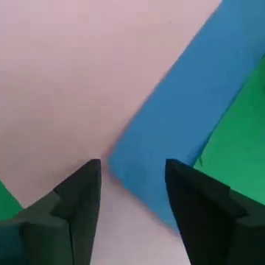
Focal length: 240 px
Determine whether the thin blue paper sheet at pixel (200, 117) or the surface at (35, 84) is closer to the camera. the surface at (35, 84)
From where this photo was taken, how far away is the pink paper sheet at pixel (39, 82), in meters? roughly 0.099 meters
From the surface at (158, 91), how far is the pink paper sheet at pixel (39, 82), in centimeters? roughly 6.3 centimeters
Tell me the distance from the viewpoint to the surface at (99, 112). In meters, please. roughly 0.113 meters
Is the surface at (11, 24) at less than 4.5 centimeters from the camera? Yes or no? no
